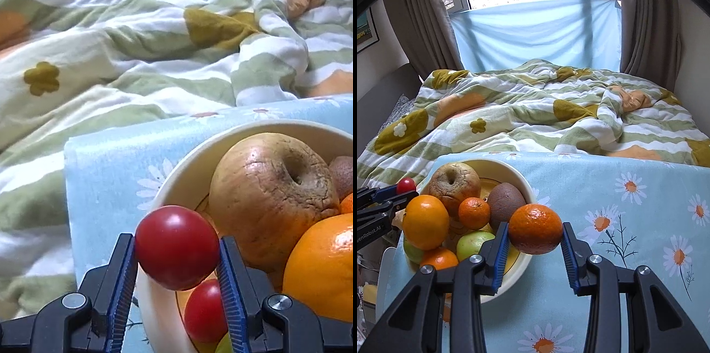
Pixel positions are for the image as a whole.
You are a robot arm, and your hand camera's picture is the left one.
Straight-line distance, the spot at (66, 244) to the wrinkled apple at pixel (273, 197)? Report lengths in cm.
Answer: 28.7
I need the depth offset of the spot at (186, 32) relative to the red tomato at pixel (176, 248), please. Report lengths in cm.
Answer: 46.1
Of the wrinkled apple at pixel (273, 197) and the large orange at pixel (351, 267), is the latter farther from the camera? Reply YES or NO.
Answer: NO
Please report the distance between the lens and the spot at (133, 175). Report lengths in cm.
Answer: 21.9
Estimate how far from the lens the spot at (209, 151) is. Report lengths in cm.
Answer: 18.7
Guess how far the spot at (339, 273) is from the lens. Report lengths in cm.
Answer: 9.2
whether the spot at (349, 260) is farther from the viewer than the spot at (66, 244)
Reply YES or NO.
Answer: NO
